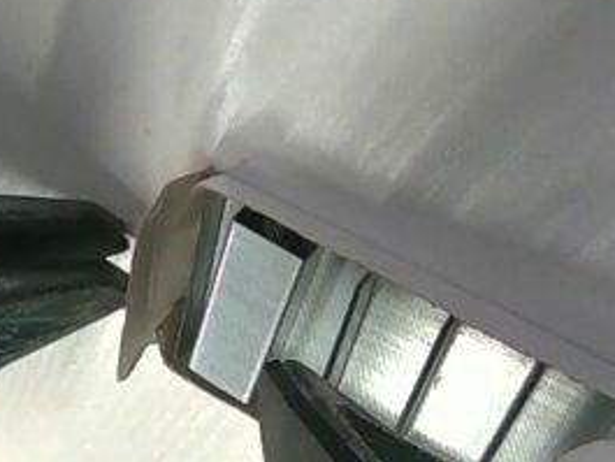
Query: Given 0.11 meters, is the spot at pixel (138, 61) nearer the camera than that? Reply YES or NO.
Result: NO
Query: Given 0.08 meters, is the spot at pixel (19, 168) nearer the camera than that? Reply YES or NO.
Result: NO
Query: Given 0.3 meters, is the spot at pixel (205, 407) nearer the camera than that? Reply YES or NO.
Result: YES
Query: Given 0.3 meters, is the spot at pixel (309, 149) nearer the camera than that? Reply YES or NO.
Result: YES
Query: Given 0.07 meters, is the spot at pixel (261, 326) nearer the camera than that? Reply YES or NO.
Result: NO
